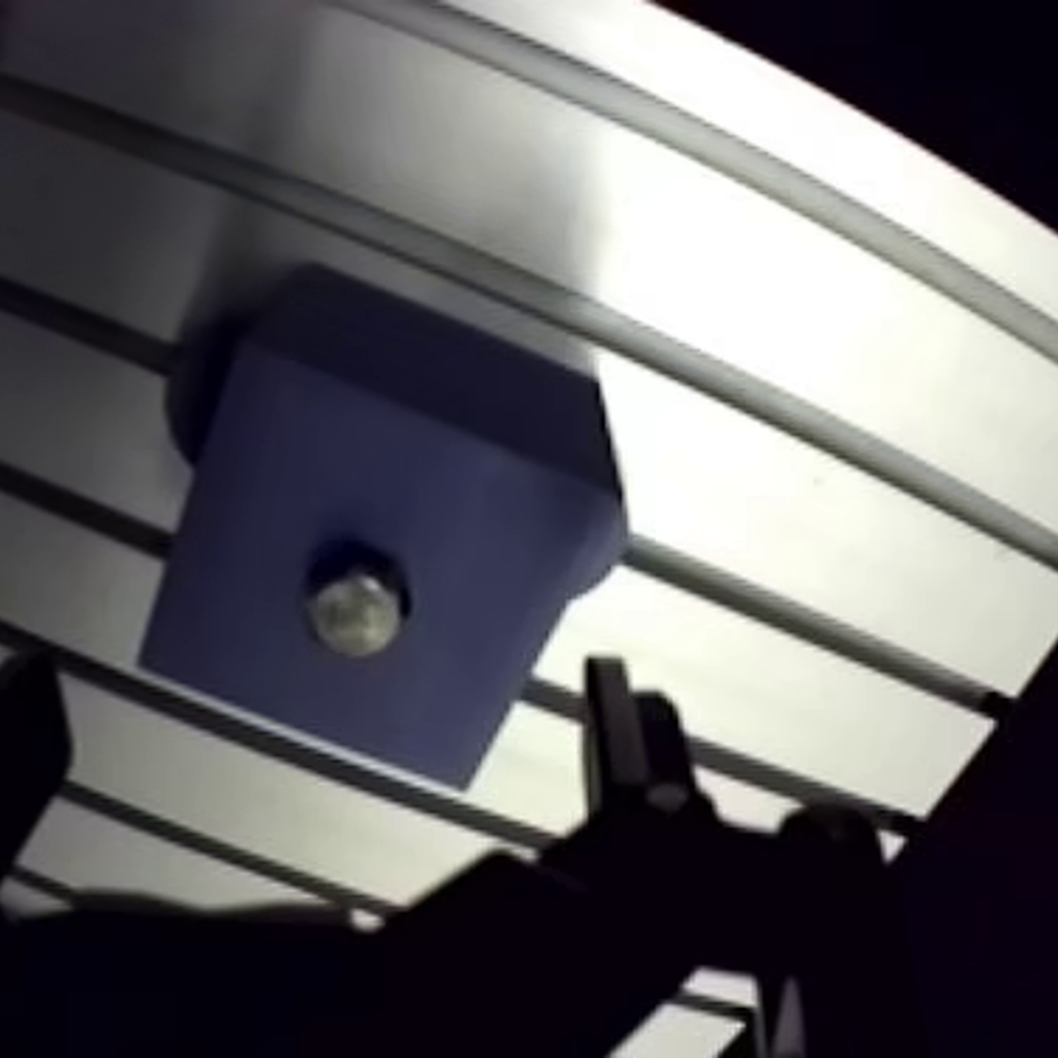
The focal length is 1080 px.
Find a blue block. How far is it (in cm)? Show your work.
Position in the image: (406, 445)
Endpoints: (197, 453), (567, 603)
Span in pixels = √((567 - 197)² + (603 - 453)²) = 399 px
Real span ≈ 7.4 cm
Depth = focal length × real span / span in pixels = 1080 × 7.4 / 399 = 20.0 cm
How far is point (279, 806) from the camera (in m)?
0.318
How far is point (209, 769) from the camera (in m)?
0.312
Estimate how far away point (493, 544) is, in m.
0.198
